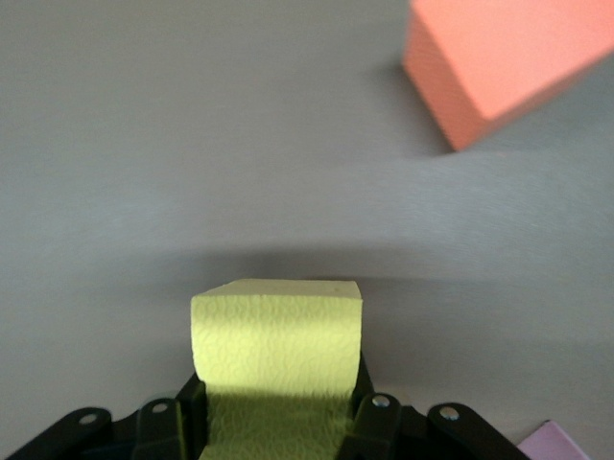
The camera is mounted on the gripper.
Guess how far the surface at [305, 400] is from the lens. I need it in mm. Around 122 mm.
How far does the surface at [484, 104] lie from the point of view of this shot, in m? About 0.150 m.
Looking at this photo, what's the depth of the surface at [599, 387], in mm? Looks like 189 mm.
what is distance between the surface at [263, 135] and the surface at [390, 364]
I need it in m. About 0.153 m.
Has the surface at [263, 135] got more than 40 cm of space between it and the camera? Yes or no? No
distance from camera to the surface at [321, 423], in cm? Roughly 12.1 cm from the viewpoint.
